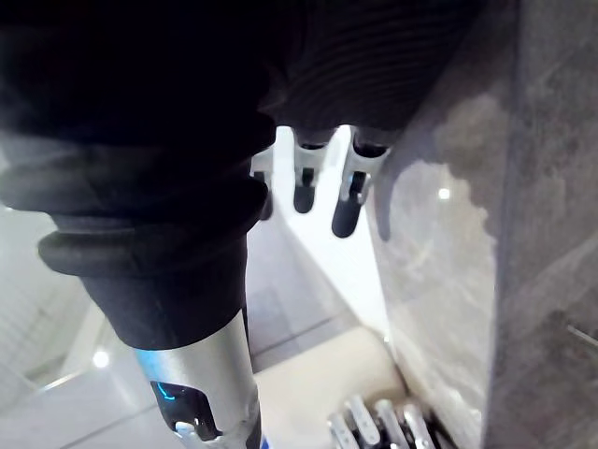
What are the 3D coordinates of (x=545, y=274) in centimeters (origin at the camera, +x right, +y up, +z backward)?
(10.5, -1.6, -11.6)

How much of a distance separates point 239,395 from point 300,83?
9.1 centimetres

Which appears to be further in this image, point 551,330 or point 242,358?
point 551,330

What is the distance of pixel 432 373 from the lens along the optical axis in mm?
213

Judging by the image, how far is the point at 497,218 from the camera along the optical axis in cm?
9.5

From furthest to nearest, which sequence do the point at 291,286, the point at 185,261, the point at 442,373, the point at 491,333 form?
1. the point at 291,286
2. the point at 442,373
3. the point at 491,333
4. the point at 185,261

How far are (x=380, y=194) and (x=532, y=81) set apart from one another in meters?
0.092

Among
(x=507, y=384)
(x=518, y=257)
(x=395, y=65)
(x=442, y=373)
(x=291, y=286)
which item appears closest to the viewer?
(x=395, y=65)

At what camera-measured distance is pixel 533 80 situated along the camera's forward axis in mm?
73

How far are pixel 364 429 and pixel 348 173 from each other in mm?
210

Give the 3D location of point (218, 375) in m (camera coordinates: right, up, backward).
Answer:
(-0.020, -0.038, -0.076)

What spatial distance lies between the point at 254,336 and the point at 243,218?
725 mm

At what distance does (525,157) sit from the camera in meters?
0.084

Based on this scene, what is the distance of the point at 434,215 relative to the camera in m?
0.126

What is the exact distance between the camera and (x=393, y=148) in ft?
0.435

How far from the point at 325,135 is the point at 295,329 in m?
0.708

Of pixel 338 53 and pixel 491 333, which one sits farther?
pixel 491 333

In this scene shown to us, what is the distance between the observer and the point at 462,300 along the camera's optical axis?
13.6cm

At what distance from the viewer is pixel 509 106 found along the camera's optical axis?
0.246 feet

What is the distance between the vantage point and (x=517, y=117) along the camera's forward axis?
0.077 meters

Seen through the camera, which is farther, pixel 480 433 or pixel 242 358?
pixel 480 433

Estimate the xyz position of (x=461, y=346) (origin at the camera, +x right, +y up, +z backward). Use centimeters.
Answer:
(9.3, -6.1, -15.5)
